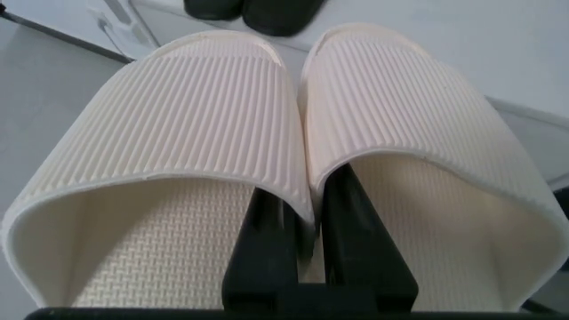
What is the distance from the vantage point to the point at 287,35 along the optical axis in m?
0.331

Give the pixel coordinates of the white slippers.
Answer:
[213, 116]

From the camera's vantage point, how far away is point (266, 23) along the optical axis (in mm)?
337
